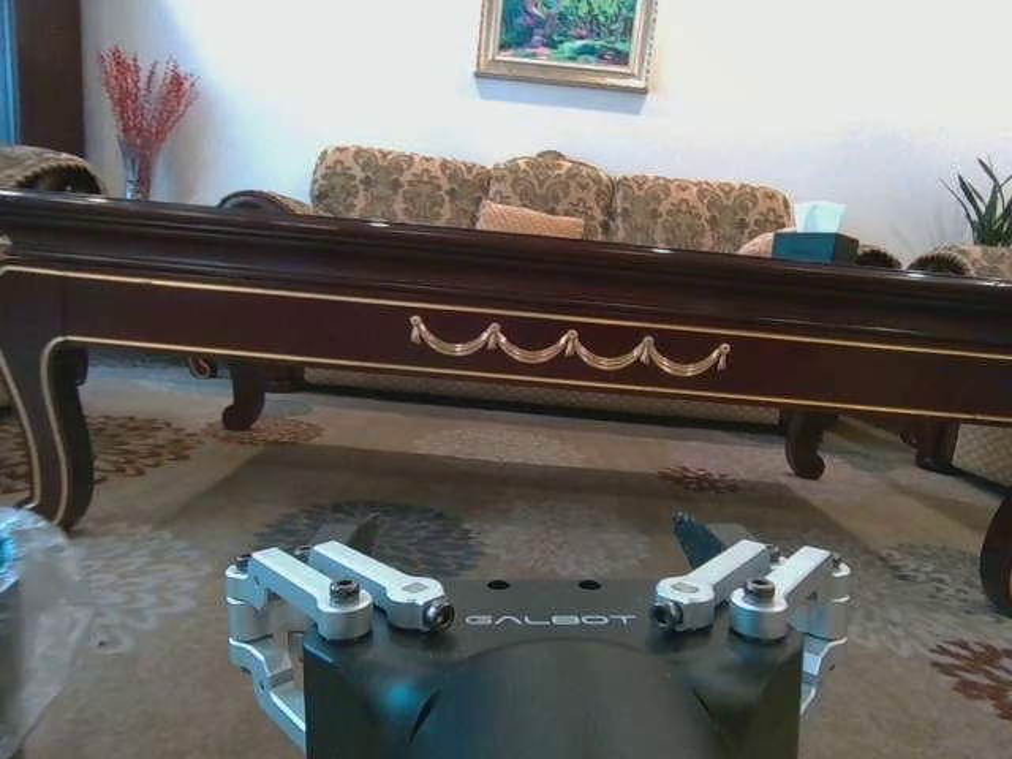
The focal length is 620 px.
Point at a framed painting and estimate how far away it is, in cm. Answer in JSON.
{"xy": [585, 43], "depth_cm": 281.4}
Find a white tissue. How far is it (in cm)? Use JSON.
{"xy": [813, 217], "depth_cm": 124.8}
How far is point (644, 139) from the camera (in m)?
2.879
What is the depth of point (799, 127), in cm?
285.9
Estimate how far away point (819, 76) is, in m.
2.824
